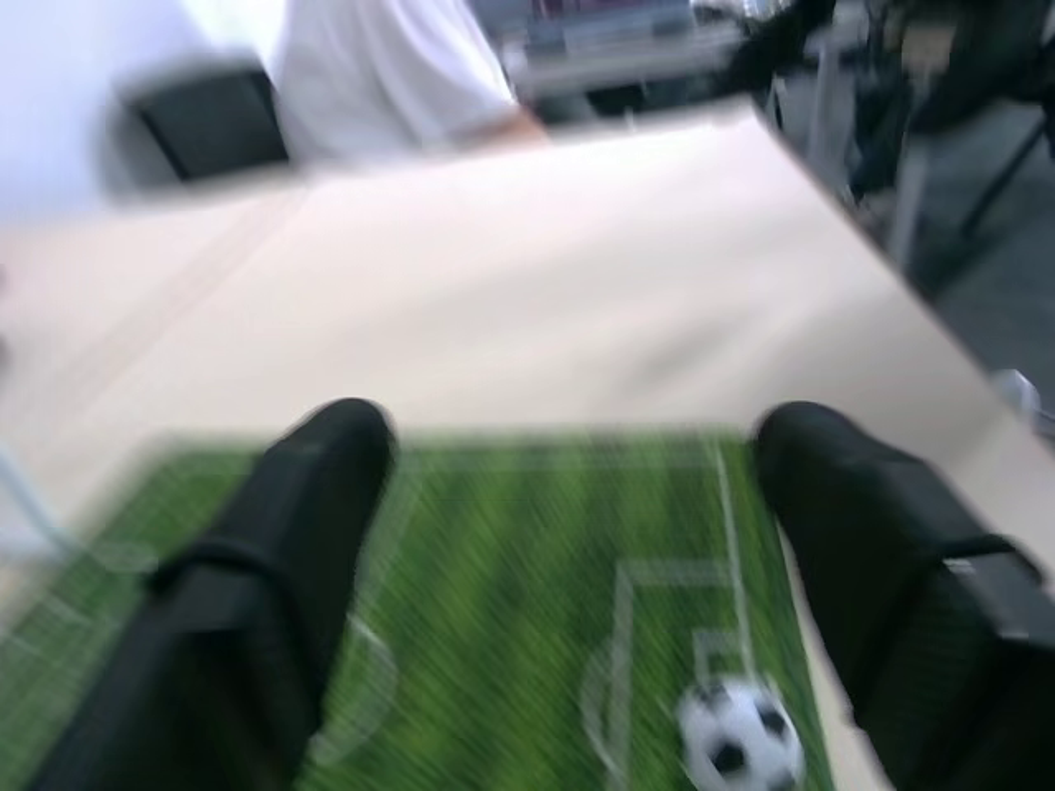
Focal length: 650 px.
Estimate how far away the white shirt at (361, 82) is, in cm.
93.9
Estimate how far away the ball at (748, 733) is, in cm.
12.9
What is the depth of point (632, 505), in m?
0.203
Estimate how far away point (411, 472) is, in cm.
24.1
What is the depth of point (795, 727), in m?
0.136
